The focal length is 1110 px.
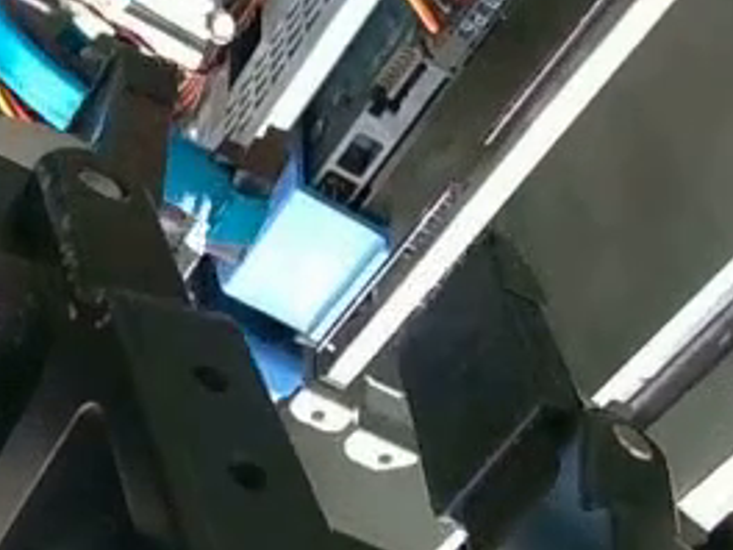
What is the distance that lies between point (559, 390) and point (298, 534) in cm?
6.1

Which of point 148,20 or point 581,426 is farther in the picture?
point 148,20

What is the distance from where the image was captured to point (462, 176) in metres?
0.20

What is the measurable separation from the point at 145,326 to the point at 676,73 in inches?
8.74

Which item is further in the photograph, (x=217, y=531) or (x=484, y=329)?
(x=484, y=329)

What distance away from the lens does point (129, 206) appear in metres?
0.11

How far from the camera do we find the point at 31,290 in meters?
0.10

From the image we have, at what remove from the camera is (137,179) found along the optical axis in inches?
4.55

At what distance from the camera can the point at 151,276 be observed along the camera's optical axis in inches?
3.98

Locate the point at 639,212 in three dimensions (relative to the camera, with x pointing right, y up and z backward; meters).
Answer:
(0.062, 0.014, -0.262)

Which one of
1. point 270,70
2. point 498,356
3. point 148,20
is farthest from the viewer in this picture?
point 148,20

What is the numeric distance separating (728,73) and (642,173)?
0.099 ft

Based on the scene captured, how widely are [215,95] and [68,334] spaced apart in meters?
0.17

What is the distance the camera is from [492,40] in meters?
0.19

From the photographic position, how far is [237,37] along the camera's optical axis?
25.7cm

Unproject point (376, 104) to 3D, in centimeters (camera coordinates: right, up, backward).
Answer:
(0.1, 3.0, -19.2)

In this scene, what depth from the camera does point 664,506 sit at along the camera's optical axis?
0.11 metres

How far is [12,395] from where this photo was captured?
99 millimetres

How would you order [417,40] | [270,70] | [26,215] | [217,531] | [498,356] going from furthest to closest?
[270,70]
[417,40]
[498,356]
[26,215]
[217,531]

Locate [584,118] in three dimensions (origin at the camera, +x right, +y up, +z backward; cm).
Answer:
(6.0, 4.4, -31.6)

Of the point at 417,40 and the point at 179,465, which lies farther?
the point at 417,40

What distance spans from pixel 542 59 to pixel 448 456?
8.2 centimetres

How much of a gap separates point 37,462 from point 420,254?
0.12 m
